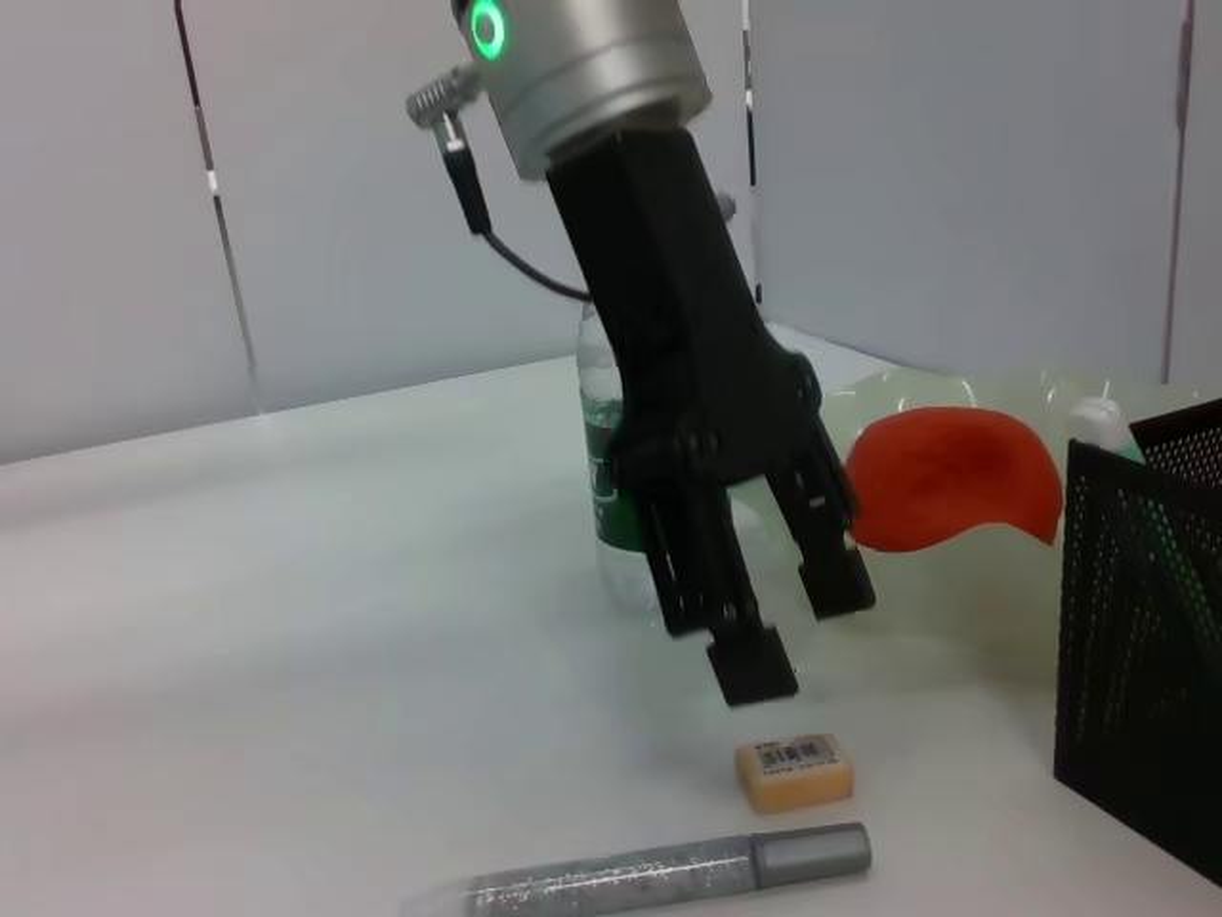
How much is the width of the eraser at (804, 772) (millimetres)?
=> 20 millimetres
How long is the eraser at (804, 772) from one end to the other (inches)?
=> 1.3 inches
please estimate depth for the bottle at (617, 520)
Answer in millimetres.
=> 477 millimetres
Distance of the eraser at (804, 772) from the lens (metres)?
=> 0.355 metres
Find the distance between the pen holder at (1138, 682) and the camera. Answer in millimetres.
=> 320 millimetres
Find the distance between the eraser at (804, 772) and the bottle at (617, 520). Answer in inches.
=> 6.0 inches
